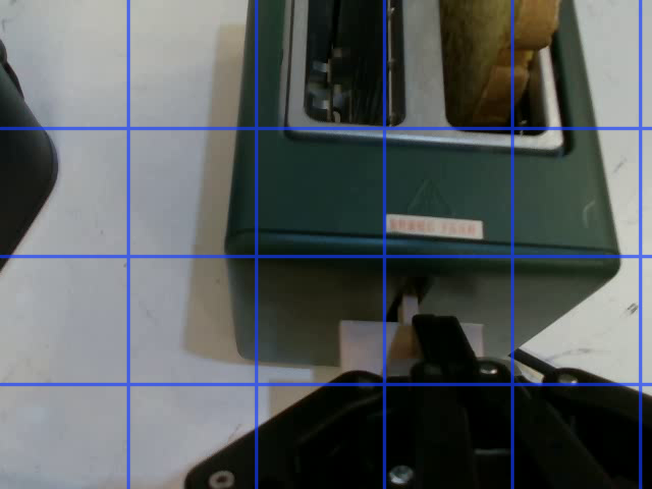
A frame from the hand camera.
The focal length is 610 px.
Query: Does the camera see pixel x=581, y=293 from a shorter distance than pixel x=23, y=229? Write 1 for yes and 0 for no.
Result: 1
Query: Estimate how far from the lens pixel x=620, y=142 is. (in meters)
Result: 0.403 meters
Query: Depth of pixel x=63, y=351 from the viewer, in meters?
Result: 0.320 meters
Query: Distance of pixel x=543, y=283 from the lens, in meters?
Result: 0.199 meters
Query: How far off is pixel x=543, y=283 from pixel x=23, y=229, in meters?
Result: 0.276 meters
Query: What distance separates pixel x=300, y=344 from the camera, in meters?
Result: 0.280 meters
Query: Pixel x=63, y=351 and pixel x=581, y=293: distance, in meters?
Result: 0.250 meters
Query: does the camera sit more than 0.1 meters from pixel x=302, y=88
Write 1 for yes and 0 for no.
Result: 1
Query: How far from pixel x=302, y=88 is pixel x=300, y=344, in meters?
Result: 0.122 meters
